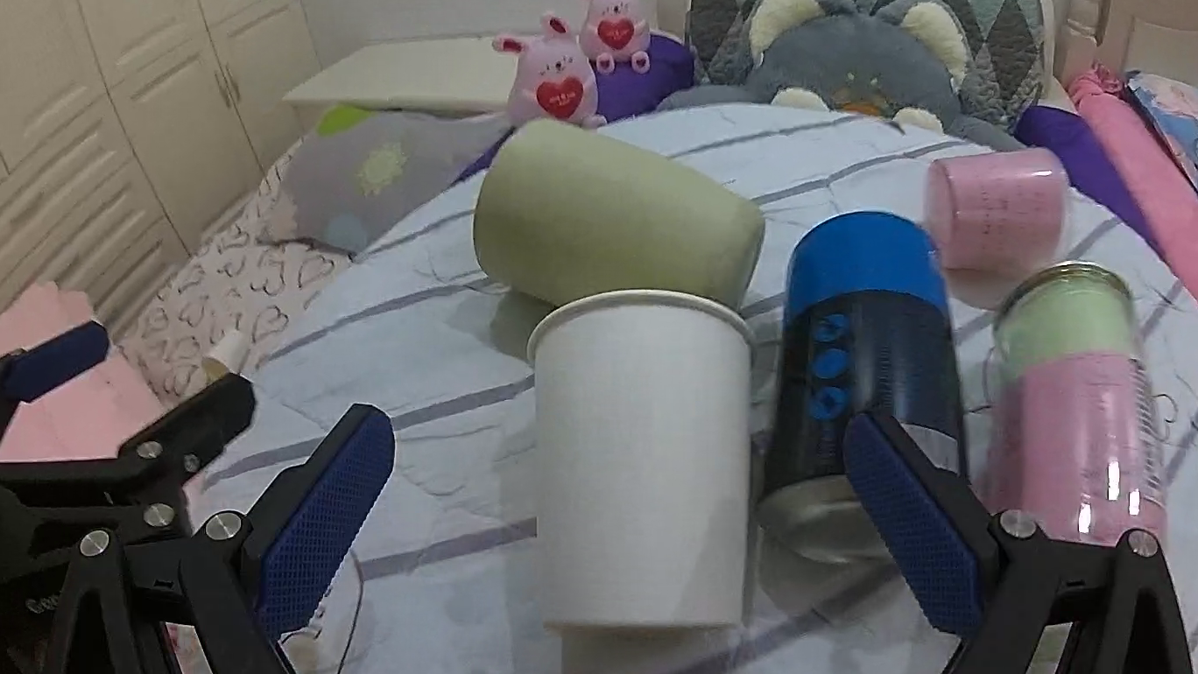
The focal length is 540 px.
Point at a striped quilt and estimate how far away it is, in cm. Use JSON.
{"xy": [468, 666], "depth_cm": 12.7}
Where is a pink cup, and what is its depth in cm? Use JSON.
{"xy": [998, 207], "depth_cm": 20.5}
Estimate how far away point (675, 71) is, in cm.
86.7
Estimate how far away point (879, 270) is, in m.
0.166
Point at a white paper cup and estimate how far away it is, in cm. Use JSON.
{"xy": [644, 456], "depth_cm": 12.5}
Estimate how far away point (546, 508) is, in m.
0.131
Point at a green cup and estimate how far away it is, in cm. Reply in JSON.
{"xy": [617, 228], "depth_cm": 19.7}
